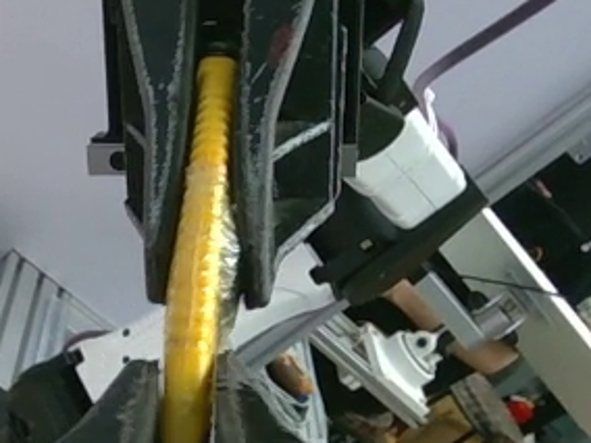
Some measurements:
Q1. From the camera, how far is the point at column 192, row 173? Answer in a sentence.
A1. The estimated depth of the point at column 192, row 173 from the camera is 168 mm.

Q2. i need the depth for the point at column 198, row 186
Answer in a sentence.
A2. In camera coordinates, the point at column 198, row 186 has a depth of 164 mm.

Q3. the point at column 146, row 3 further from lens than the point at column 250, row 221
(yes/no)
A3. Yes.

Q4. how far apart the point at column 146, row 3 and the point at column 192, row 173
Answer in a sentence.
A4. The Euclidean distance from the point at column 146, row 3 to the point at column 192, row 173 measures 51 mm.

